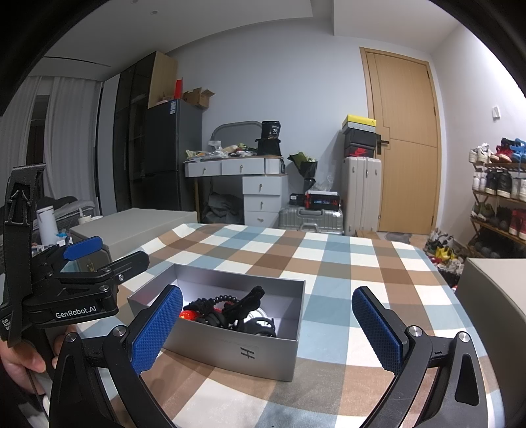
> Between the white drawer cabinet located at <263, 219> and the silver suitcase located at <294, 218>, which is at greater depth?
the white drawer cabinet
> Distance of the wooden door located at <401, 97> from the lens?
1499 millimetres
